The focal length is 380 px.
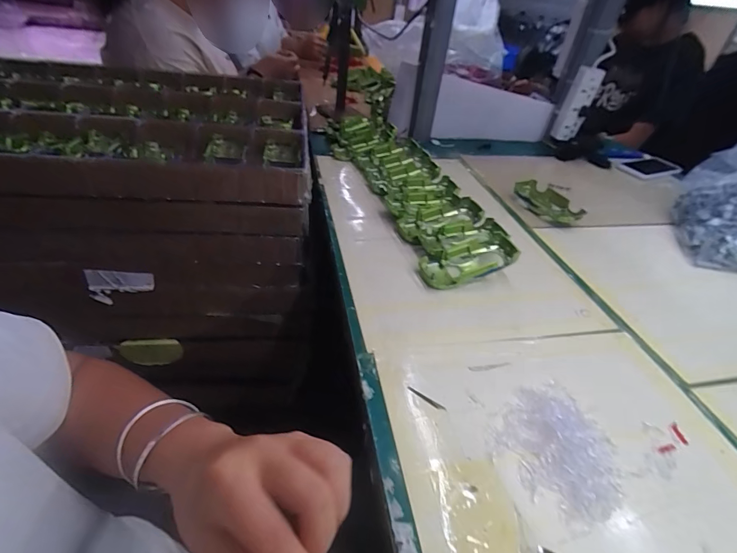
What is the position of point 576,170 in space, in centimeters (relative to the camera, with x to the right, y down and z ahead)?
(47.7, -24.2, 87.4)

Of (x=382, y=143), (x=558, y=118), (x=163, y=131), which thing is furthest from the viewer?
(x=558, y=118)

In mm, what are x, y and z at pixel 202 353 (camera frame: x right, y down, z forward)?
(-284, 131, 652)

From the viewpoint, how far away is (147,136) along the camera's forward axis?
1.864ft

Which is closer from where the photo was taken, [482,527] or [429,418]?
[482,527]

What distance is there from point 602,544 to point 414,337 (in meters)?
0.231

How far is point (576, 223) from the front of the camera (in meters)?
0.660

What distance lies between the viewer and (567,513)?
298 mm

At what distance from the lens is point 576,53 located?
0.924m

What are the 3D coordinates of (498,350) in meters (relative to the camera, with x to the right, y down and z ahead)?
(0.145, 0.083, 0.424)

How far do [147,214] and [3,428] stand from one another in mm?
331

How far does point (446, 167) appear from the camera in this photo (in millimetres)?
828

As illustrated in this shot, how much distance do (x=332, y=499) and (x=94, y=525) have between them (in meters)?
0.239

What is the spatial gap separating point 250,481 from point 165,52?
3.108 ft

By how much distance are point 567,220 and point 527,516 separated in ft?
1.657

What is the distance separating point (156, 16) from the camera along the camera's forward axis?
0.824 metres

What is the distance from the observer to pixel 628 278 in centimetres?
55.7

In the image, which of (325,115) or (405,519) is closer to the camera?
(405,519)

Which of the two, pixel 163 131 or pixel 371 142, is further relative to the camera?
pixel 371 142

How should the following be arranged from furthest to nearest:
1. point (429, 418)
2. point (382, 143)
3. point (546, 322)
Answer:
1. point (382, 143)
2. point (546, 322)
3. point (429, 418)

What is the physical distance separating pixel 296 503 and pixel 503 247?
44.4cm

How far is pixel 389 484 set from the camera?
0.989 ft

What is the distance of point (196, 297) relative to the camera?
23.66 inches
